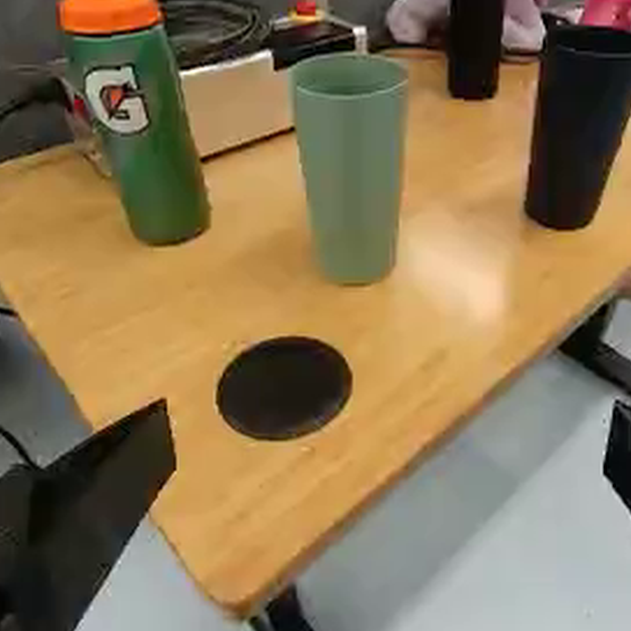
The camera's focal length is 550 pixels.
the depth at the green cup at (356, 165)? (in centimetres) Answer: Roughly 39.3 cm.
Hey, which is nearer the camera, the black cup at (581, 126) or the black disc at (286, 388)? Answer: The black disc.
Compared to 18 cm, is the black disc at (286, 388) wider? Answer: No.
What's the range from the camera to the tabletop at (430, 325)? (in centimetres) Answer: Roughly 43.3 cm.
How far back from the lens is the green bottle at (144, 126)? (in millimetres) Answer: Roughly 438 mm.
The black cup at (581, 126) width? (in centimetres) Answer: Roughly 7.3 cm.
